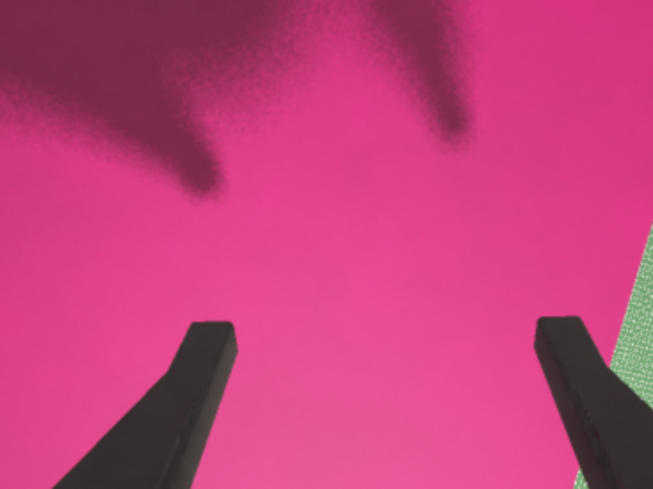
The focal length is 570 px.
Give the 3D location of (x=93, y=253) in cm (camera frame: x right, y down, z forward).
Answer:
(-6.0, 0.2, 15.4)

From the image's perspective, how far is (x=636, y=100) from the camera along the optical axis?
0.168 meters

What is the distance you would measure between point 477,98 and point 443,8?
0.088ft

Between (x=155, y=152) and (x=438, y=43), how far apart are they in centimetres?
8.3

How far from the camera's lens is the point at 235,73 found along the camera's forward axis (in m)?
0.153

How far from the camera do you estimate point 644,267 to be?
41.03 inches

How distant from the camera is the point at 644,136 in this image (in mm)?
169

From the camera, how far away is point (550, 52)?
0.163 m

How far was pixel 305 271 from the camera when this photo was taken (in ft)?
0.528

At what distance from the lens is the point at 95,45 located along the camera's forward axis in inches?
5.81

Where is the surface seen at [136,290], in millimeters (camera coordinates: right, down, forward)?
(-50, 12, 156)

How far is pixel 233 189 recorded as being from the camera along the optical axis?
0.156 meters

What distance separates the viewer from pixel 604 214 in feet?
0.560

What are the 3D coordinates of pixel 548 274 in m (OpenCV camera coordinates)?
(0.068, 0.009, 0.171)
